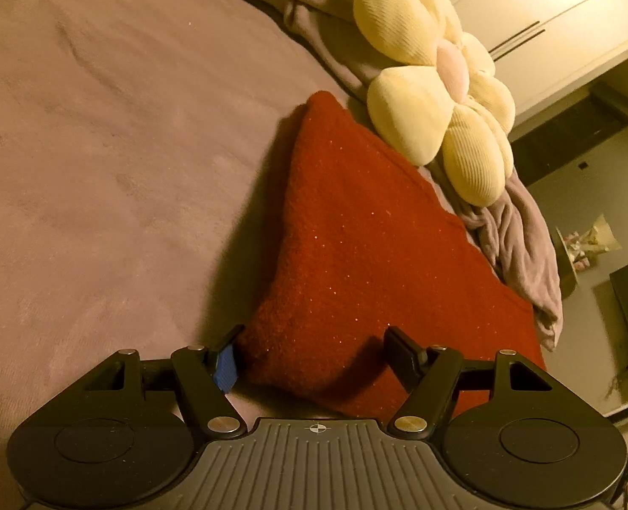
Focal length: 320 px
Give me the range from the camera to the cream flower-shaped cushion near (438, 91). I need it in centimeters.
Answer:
44.7 centimeters
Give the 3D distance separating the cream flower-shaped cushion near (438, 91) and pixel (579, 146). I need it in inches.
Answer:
139.3 inches
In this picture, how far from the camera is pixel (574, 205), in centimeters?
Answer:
224.5 centimeters
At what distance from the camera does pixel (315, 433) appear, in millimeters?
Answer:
61 millimeters
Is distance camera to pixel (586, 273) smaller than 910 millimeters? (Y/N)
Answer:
N
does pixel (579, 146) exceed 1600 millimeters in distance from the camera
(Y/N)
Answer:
Y
